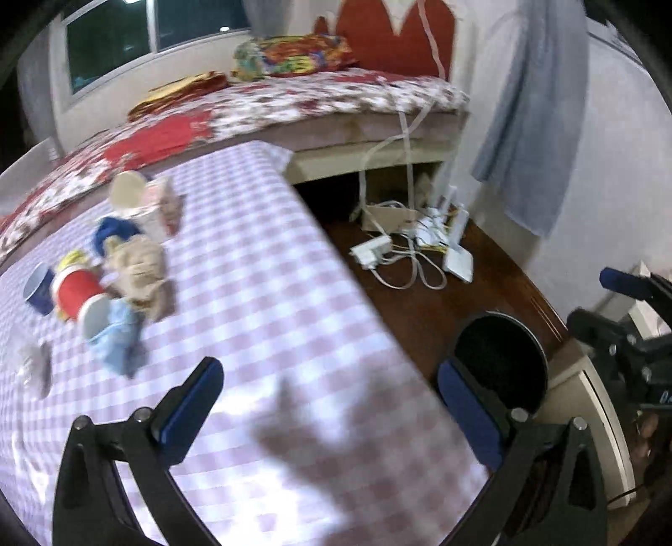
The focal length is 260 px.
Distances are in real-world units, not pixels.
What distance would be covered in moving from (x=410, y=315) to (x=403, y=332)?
0.209ft

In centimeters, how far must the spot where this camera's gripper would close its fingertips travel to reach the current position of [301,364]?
5.8

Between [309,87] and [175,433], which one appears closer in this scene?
[175,433]

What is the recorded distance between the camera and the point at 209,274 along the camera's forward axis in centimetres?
23.9

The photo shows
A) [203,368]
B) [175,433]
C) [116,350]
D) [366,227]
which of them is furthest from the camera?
[366,227]

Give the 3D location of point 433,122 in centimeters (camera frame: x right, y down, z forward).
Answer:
(33.9, -53.3, 65.9)

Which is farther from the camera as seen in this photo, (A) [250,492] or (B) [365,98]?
(B) [365,98]

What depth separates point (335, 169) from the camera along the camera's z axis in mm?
689

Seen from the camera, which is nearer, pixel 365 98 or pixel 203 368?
pixel 203 368

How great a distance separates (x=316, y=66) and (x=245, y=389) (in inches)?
56.20

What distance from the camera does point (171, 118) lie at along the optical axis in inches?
19.59

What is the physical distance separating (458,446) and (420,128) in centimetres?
83.5

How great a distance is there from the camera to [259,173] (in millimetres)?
369

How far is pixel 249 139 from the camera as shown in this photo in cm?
50.1

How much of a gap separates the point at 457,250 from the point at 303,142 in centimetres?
61.9

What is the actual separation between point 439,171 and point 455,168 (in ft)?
0.227

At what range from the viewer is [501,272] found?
0.796m

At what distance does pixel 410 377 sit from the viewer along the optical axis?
0.593ft

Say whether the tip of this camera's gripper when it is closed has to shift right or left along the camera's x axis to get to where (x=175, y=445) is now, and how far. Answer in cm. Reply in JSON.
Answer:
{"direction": "left", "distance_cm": 4.9}

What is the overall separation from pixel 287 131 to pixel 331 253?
451 millimetres

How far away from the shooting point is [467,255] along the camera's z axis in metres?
0.819

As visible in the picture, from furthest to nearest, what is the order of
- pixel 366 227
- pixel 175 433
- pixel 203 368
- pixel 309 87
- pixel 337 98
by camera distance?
pixel 366 227, pixel 309 87, pixel 337 98, pixel 203 368, pixel 175 433

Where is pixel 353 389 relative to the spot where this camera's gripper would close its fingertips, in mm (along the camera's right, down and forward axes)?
(17, 38, 40)

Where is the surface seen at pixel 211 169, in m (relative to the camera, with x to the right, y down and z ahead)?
(-0.215, -0.214, 0.400)

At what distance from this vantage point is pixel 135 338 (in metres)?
0.194

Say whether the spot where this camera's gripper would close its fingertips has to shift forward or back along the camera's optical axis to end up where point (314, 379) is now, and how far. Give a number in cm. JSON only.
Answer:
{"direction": "forward", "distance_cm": 4.3}

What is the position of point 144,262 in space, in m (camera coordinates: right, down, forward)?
(-0.188, -0.024, 0.211)
